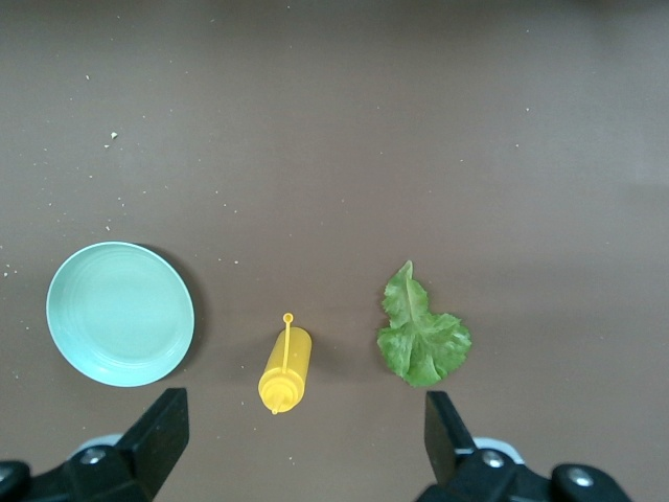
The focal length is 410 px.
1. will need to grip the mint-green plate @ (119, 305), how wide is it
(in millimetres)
About 196 millimetres.
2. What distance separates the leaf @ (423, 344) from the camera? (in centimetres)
About 54.5 centimetres.
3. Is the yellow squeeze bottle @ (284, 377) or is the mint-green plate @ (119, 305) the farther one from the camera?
The mint-green plate.
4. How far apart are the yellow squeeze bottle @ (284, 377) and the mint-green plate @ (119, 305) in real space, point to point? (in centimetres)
About 28.6 centimetres.
